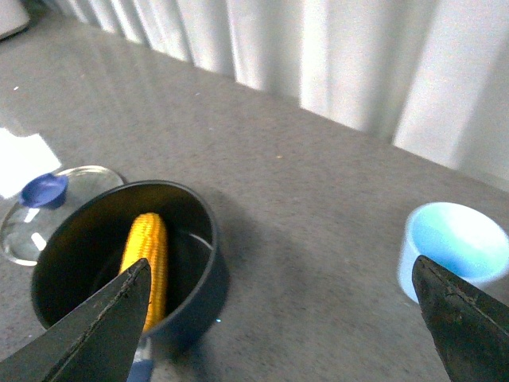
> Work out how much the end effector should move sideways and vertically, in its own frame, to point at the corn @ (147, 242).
left by 12.3 cm; down by 14.3 cm
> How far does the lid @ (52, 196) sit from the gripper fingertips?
40.5 cm
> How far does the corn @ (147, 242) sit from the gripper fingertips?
26.8 cm
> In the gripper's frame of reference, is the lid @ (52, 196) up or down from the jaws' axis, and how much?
down by 13.5 cm
